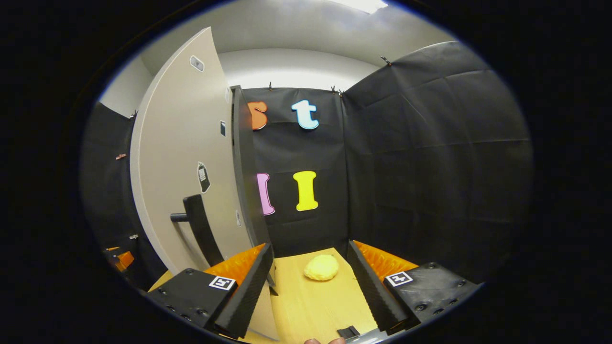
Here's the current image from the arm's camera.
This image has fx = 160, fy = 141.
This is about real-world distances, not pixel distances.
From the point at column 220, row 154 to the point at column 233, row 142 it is 0.11 meters.
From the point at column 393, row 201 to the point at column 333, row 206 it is 0.47 meters.
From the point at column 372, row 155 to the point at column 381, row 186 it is 0.23 meters.
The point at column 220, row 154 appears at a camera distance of 0.32 meters.
